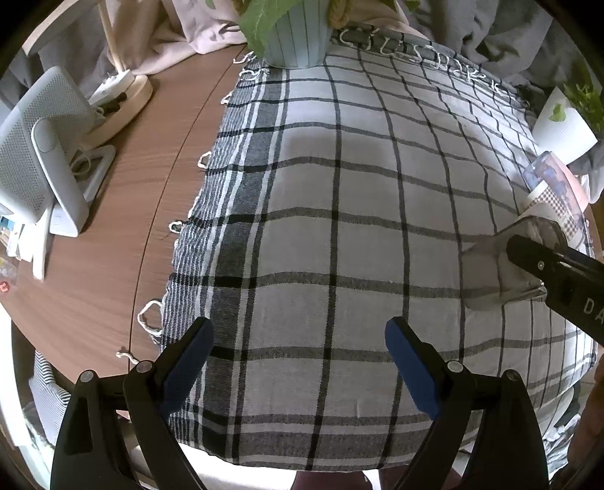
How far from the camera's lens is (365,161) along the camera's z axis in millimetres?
199

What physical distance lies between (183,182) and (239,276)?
117 mm

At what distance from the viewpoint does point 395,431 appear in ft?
0.43

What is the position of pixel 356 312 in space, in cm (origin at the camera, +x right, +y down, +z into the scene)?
(4.2, 4.1, 16.1)

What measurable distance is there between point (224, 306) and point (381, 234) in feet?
0.44

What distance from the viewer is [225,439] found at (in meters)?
0.13

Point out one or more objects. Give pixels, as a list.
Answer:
- white mesh-fronted desk fan (36, 150)

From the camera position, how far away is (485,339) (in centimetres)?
14.8

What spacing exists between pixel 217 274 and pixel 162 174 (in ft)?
0.45

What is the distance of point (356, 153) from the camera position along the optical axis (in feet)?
0.66

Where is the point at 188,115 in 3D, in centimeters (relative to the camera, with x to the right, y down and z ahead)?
(-14.4, -18.3, 23.7)

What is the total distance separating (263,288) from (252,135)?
15.5 cm

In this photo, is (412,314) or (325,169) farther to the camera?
(325,169)

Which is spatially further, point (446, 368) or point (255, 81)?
point (255, 81)

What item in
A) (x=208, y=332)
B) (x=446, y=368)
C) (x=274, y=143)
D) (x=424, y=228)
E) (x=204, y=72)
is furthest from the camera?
(x=204, y=72)

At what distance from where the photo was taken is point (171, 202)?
0.20m

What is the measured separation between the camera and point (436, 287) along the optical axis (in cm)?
16.5

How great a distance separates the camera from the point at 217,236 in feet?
0.58
